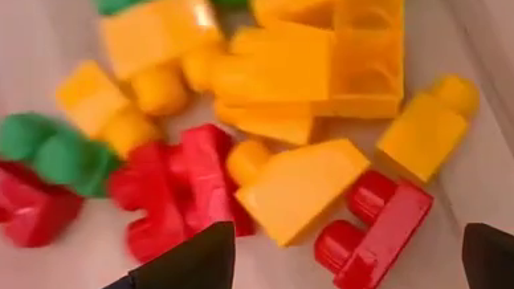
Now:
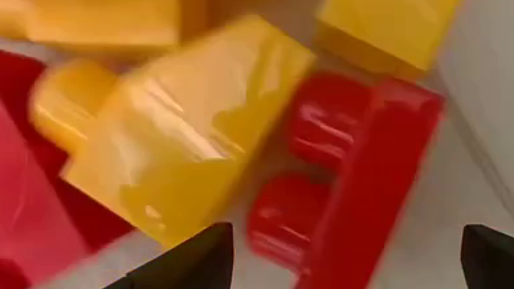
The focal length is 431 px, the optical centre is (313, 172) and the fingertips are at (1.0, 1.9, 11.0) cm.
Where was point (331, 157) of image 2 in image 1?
[369, 216]
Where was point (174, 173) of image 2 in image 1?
[287, 207]
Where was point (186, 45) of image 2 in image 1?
[310, 146]
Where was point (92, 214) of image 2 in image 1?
[243, 217]
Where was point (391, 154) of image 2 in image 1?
[400, 221]
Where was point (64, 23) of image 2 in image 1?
[256, 124]
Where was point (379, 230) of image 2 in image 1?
[385, 260]
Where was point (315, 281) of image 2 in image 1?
[346, 281]
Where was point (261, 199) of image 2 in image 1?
[326, 232]
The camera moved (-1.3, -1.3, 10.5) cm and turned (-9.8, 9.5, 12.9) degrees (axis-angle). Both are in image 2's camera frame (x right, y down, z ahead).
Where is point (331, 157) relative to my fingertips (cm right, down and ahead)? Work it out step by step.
Same point in image 1: (369, 216)
Lens distortion: small
With the camera's turn undone = (369, 216) rotated by (9.8, -9.5, -12.9) degrees = (298, 137)
Shift in x = 298 - 331 = -33 px
Pixels from centre = 298 - 313 = -15 px
Depth = (focal length * move right - pixels from centre * move ahead) / shift = (431 * (-1.3) - (-15) * 10.5) / (-33) = (-560.3 - (-157.5)) / (-33) = -402.8 / (-33) = 12.2 cm
Right of the camera = (x - centre x) * depth / focal length = (331 - 313) * 12.2 / 431 = 0.5 cm
Down from the camera = (y - centre y) * depth / focal length = (157 - 172) * 12.2 / 431 = -0.4 cm
From the fingertips = (right, down, depth) - fingertips = (0.5, -0.4, 12.2) - (1.0, 1.9, 11.0) = (-0.5, -2.3, 1.2) cm
Between the fingers? no
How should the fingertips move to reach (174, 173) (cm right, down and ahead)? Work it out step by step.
Same point in image 1: (287, 207)
Lens distortion: small
With the camera's turn undone = (287, 207) rotated by (9.8, -9.5, -12.9) degrees = (215, 147)
Shift in x = 215 - 174 = 41 px
Pixels from centre = 215 - 313 = -98 px
Depth = (focal length * move right - pixels from centre * move ahead) / shift = (431 * (-1.3) - (-98) * 10.5) / 41 = (-560.3 - (-1029)) / 41 = 468.7 / 41 = 11.4 cm
Right of the camera = (x - centre x) * depth / focal length = (174 - 313) * 11.4 / 431 = -3.7 cm
Down from the camera = (y - centre y) * depth / focal length = (173 - 172) * 11.4 / 431 = 0.0 cm
From the fingertips = (right, down, depth) - fingertips = (-3.7, 0.0, 11.4) - (1.0, 1.9, 11.0) = (-4.7, -1.9, 0.4) cm
Between the fingers? maybe
